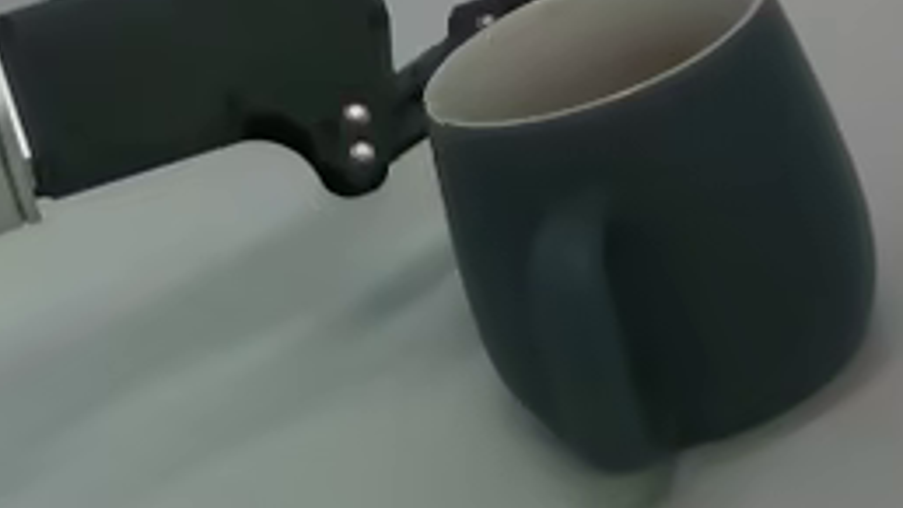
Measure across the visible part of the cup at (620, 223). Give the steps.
Actual size ≈ 8.9 cm
Edges: (464, 284), (843, 138)
Size in the image = sqrt((843 - 464)^2 + (284 - 138)^2) = 406 px
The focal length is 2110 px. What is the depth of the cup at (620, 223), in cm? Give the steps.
Distance = focal length * actual size / size in the image = 2110 * 8.9 / 406 = 46.3 cm
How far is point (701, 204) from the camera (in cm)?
45.0
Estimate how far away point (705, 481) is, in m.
0.471
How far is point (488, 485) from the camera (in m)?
0.506
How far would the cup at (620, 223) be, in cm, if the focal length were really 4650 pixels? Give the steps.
Distance = focal length * actual size / size in the image = 4650 * 8.9 / 406 = 101.9 cm
